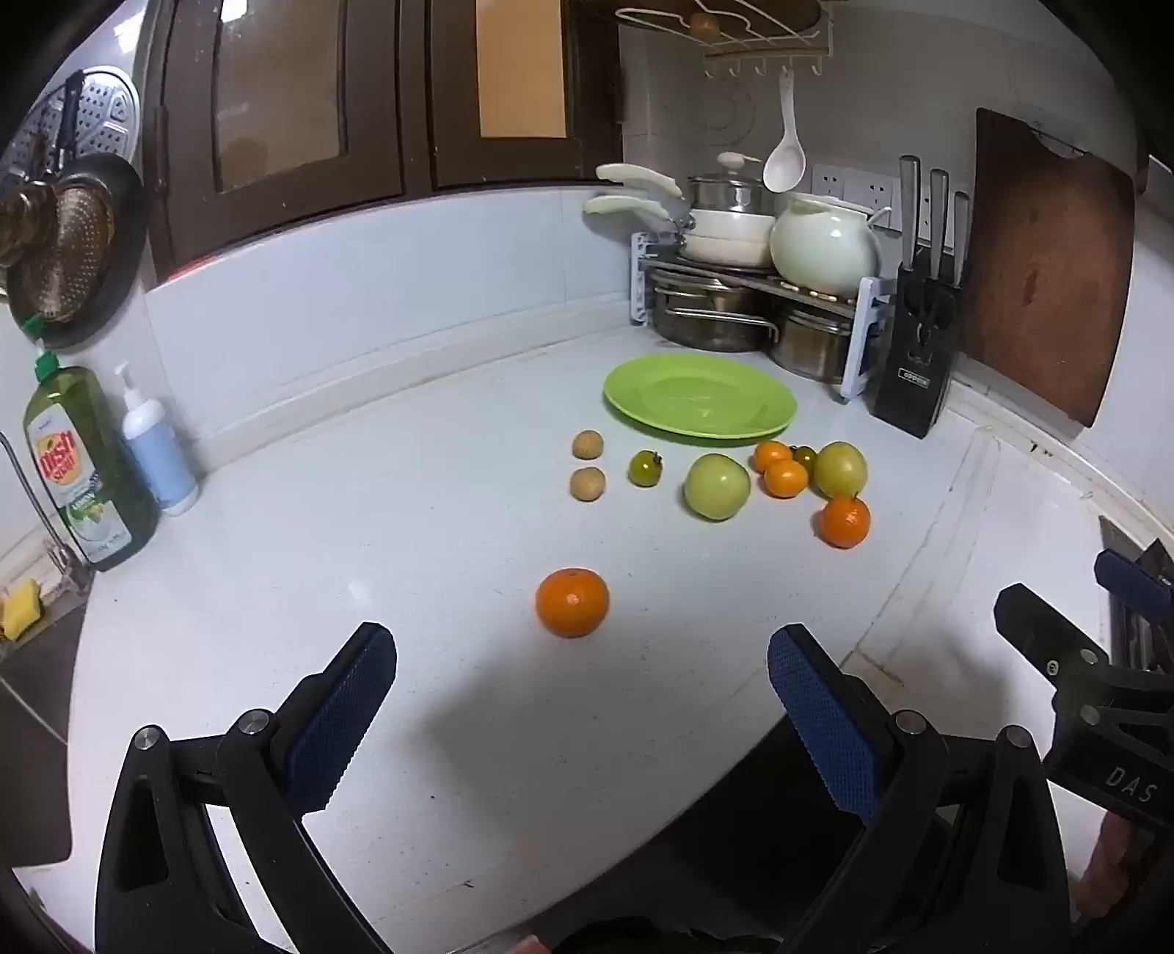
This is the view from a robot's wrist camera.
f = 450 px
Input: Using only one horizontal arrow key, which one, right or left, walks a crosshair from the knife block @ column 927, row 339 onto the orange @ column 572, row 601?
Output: left
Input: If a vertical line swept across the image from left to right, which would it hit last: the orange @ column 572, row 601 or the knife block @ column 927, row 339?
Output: the knife block
